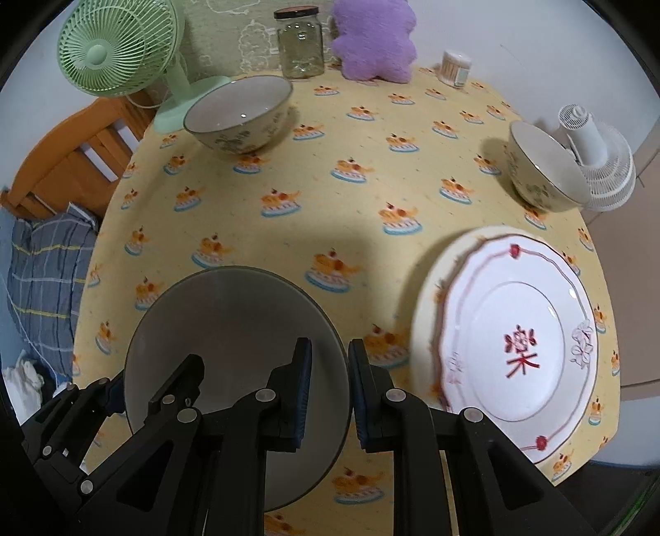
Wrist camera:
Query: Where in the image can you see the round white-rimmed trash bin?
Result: not visible
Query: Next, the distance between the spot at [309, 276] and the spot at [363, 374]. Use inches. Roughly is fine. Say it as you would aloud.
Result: five inches
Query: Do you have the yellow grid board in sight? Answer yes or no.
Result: no
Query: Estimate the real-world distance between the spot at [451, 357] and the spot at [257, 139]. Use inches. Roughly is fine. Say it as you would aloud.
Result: ten inches
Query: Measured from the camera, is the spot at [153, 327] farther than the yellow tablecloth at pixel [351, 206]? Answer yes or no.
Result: no
